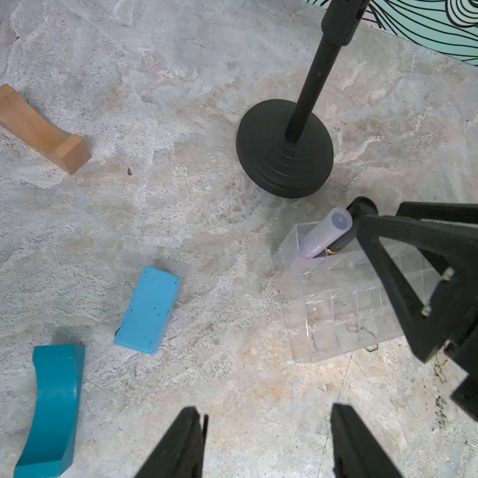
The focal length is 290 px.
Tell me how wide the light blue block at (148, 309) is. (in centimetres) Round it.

3 centimeters.

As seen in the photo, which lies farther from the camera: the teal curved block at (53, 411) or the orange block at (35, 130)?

The orange block.

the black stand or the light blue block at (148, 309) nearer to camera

The light blue block.

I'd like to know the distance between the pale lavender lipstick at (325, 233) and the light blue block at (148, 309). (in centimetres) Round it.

14 centimeters.

